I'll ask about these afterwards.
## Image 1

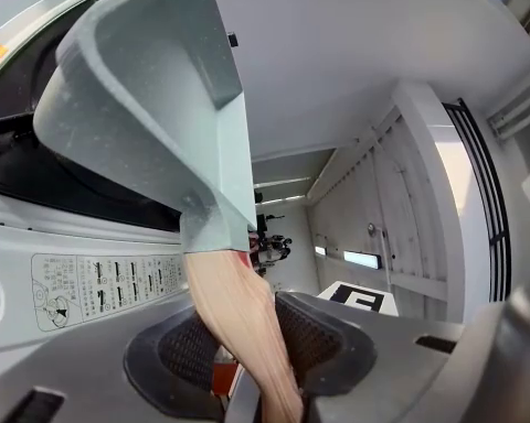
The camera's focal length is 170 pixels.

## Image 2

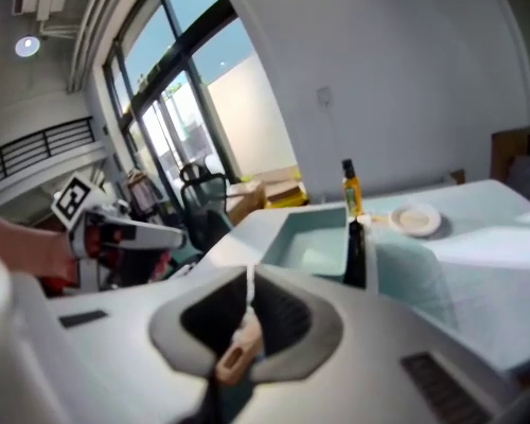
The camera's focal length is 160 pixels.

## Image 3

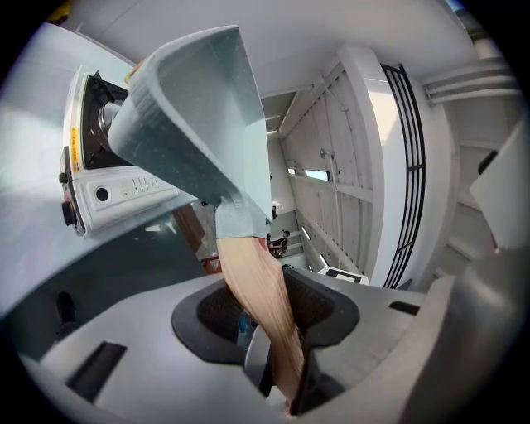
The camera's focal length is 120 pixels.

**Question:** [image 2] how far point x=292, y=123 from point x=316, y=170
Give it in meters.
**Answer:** Approximately 0.41 meters.

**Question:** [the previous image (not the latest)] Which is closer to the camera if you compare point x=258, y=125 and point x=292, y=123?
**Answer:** It's point x=292, y=123.

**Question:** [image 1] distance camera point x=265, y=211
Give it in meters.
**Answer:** Depth: 4.74 meters.

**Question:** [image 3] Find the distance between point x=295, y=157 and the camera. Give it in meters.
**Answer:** Approximately 4.51 meters.

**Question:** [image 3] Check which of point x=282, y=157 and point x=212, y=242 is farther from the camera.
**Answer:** It would be point x=282, y=157.

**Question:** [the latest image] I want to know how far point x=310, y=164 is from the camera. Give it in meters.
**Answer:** Roughly 3.47 meters.

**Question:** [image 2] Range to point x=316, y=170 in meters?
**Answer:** Close to 1.23 meters.

